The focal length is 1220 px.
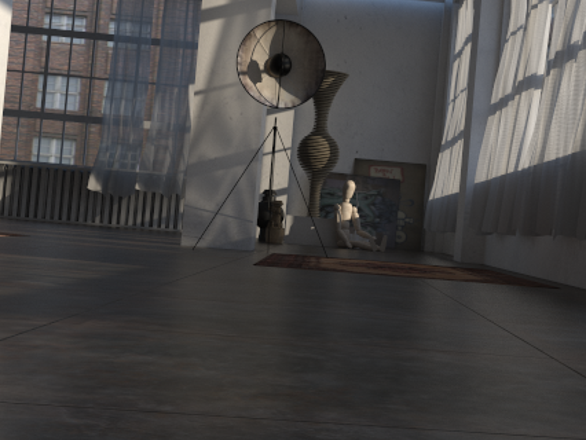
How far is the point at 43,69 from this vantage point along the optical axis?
19.6 m

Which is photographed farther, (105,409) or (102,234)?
(102,234)

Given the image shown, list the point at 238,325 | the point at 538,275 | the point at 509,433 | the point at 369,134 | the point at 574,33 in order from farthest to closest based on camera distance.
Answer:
1. the point at 369,134
2. the point at 538,275
3. the point at 574,33
4. the point at 238,325
5. the point at 509,433

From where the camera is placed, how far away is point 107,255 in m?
7.01

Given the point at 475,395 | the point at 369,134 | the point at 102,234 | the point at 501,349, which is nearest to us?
the point at 475,395

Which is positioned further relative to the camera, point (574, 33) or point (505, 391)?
point (574, 33)

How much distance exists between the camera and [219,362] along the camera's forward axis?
220 cm

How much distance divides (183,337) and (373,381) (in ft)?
2.13

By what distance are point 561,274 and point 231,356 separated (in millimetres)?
6170

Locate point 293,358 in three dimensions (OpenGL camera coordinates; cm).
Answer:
(0, -26, -235)

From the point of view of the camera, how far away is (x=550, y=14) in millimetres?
9874

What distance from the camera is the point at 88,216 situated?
63.0ft

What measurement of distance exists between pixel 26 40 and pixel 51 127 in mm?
1393

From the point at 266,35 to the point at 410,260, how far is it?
2.73 meters

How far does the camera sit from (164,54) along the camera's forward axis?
19.3 meters

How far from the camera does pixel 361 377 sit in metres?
2.11

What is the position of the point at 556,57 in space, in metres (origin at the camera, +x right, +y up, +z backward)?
(1.81, 1.12, -8.23)

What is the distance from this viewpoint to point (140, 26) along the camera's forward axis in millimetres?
19335

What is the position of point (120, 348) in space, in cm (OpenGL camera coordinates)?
(-31, -24, -232)

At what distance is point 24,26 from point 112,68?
4.95 ft

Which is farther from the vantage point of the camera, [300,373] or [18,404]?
[300,373]

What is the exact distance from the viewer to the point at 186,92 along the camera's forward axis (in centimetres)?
1925

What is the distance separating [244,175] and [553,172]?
3431 mm
